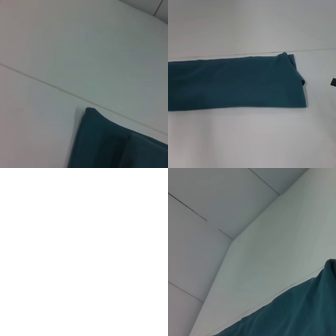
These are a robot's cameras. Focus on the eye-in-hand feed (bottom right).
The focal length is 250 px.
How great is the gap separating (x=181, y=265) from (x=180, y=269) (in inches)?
0.63

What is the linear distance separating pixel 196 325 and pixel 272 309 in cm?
53.6

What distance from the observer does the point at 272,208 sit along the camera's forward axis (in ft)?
3.493

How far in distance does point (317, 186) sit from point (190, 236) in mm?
670

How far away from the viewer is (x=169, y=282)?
1.079 m

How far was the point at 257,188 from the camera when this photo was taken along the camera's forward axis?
107.4cm

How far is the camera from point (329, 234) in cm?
53.2

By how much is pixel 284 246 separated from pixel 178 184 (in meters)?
0.678

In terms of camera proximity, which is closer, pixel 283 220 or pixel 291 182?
pixel 283 220

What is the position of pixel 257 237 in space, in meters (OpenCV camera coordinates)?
(0.022, -0.057, 0.992)

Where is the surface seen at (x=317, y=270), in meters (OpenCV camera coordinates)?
(0.126, 0.036, 0.485)

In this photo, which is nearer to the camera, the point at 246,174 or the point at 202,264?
the point at 246,174

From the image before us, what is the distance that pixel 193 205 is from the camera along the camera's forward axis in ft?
4.026

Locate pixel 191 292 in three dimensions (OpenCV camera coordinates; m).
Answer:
(-0.258, 0.175, 1.114)

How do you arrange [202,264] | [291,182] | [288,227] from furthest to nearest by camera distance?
[202,264]
[291,182]
[288,227]

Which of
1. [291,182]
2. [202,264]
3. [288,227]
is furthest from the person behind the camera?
[202,264]

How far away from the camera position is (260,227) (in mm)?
1047

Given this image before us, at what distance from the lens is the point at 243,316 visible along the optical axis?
65.3 centimetres

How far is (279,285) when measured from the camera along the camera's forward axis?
0.589 meters

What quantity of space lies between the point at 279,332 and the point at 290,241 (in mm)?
283

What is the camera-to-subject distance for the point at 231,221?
1250 mm

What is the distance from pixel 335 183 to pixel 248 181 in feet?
1.550

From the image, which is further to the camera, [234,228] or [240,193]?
[234,228]
